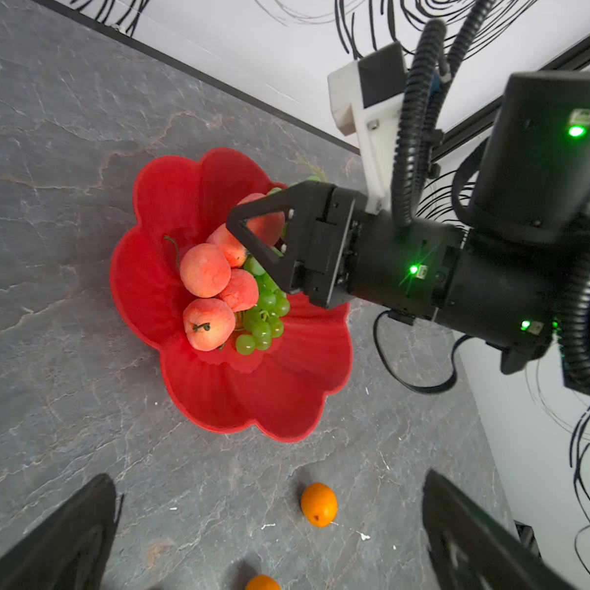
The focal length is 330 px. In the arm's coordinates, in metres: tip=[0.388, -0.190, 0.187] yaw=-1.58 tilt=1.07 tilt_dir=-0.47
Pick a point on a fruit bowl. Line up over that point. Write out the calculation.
Fruit bowl: pixel (261, 404)
Where the gripper would land: (100, 473)
Offset right in the image ≈ 0.115 m
Offset up in the image ≈ 0.048 m
Image right, in the arm's axes = (cos(yaw), sin(yaw)) = (cos(-1.58), sin(-1.58)) = (-0.009, -1.000)
Image up, in the arm's axes = (-sin(yaw), cos(yaw)) = (1.000, -0.009)
Move = offset right * image right + offset up * image up = 0.115 * (-0.009, -1.000) + 0.048 * (1.000, -0.009) = (0.047, -0.115) m
Target = tip + move = (0.388, -0.190) + (0.047, -0.115) = (0.435, -0.305) m
Length of the move = sqrt(0.047^2 + (-0.115)^2) = 0.124 m
Lined up before moving (within 0.02 m)? 0.124 >= 0.02, so no
